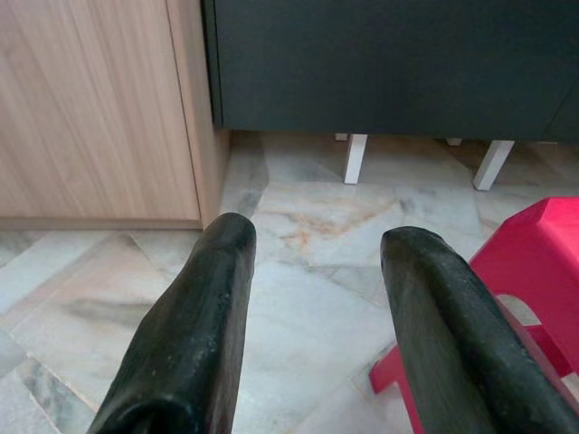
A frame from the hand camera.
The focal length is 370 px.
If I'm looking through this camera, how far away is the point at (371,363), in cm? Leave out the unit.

69

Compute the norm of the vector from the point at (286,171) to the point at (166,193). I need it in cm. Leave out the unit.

44

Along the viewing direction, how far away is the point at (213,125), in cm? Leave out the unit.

83

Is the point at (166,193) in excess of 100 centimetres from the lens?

no

